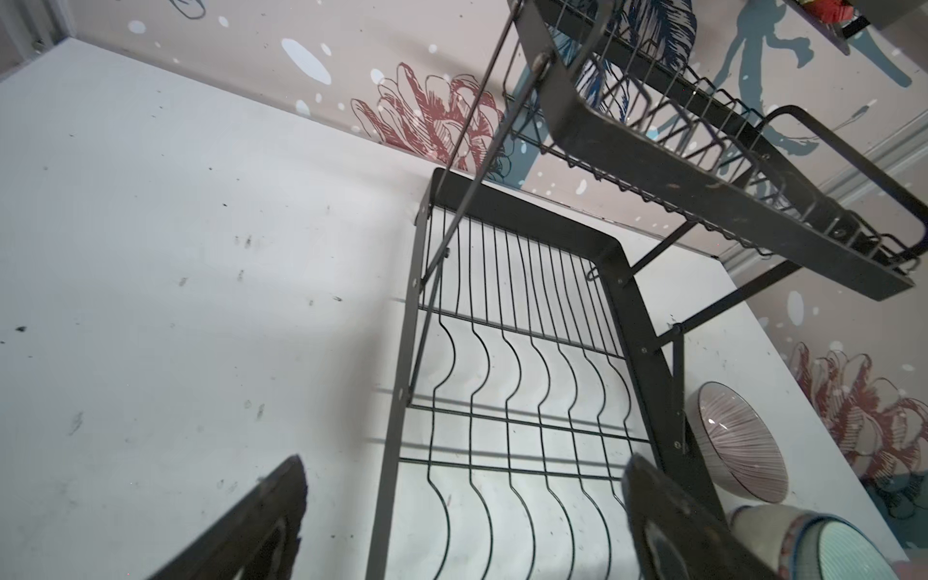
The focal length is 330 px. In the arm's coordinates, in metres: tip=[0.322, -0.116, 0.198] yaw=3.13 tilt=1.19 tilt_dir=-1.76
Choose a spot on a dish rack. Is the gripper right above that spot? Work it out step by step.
Dish rack: pixel (520, 426)
Going straight down, the gripper lands at: (353, 528)
Offset right in the picture ≈ 0.137 m
Offset up in the picture ≈ 0.076 m
Picture right, in the arm's axes = (cos(yaw), sin(yaw)) = (cos(3.13), sin(3.13)) = (-1.000, 0.012)
Picture up, in the arm's axes = (-sin(yaw), cos(yaw)) = (-0.012, -1.000)
Move = offset right × picture right + offset up × picture up = 0.137 × (-1.000, 0.012) + 0.076 × (-0.012, -1.000) = (-0.138, -0.074) m
New position = tip + move = (0.322, -0.116) + (-0.138, -0.074) = (0.184, -0.190) m
Distance to move = √((-0.138)² + (-0.074)²) = 0.157 m
Lined up (within 0.02 m)? 0.157 ≥ 0.02, so no
